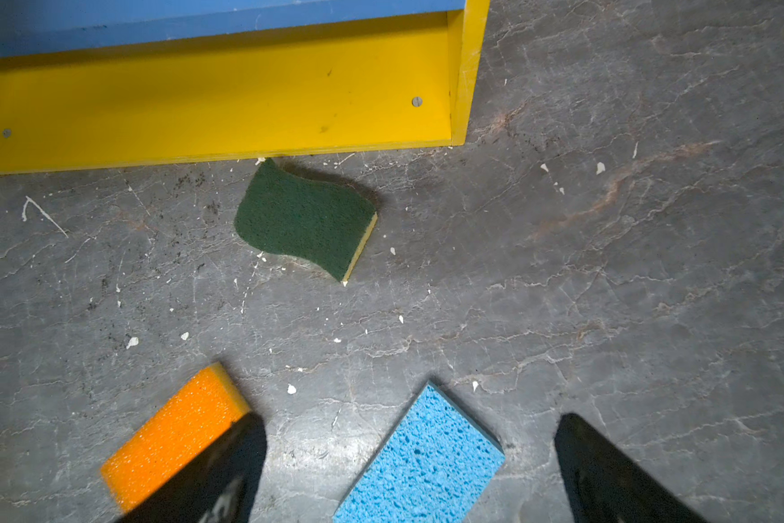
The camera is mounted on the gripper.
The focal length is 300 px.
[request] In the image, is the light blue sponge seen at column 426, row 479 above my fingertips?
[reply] No
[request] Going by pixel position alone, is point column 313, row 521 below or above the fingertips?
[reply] Below
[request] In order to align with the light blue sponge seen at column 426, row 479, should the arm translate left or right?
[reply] Right
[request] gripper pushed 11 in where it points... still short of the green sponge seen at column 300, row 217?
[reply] No
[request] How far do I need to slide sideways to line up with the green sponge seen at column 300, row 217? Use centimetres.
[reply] 9.1 cm to the left
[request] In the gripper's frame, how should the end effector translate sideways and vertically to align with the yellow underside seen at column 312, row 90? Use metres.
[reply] 0.091 m to the left / 0.088 m up
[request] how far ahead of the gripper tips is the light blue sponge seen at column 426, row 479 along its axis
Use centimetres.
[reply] 7.0 cm
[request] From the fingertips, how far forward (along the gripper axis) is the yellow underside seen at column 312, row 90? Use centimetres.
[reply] 26.3 cm
